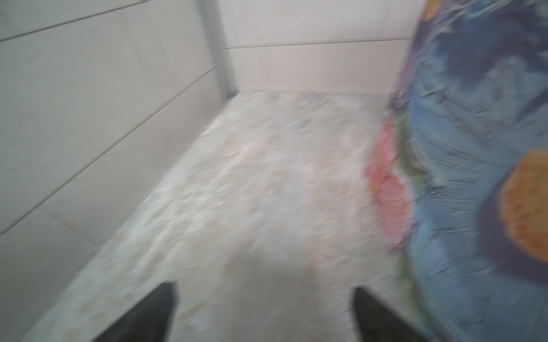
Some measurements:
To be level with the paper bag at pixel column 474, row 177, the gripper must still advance 2.1 centimeters.
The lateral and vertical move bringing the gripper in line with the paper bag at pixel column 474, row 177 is 10.2 centimeters right and 4.8 centimeters up.
